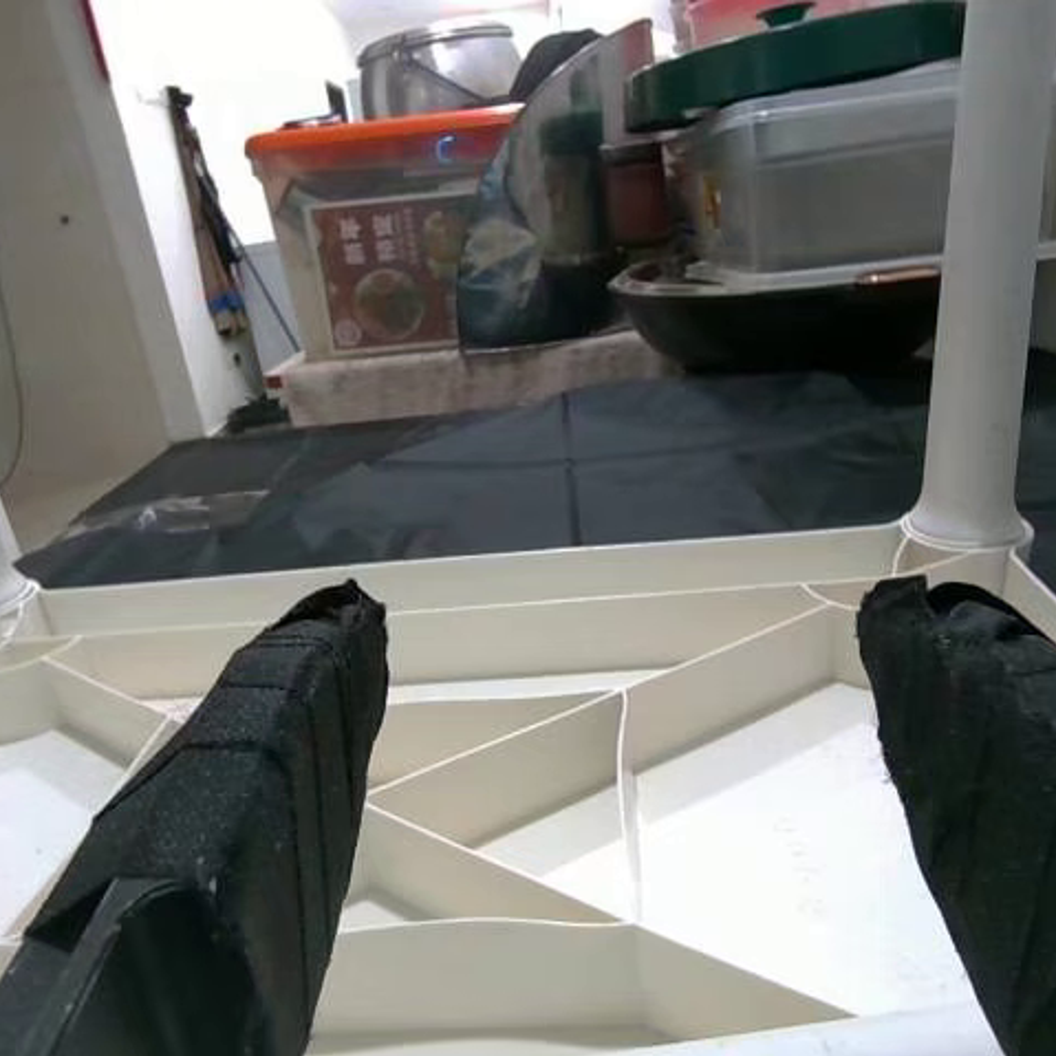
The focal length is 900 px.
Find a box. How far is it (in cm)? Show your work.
Location: (371, 199)
Opposite edges: (381, 121), (404, 349)
Apparent size = sqrt((404 - 381)^2 + (349 - 121)^2) = 229 px
Real size ≈ 28.2 cm
Depth = focal length * real size / apparent size = 900 * 28.2 / 229 = 110.8 cm
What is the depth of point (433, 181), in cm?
111.8
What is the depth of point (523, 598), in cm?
41.5
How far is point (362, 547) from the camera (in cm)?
55.6
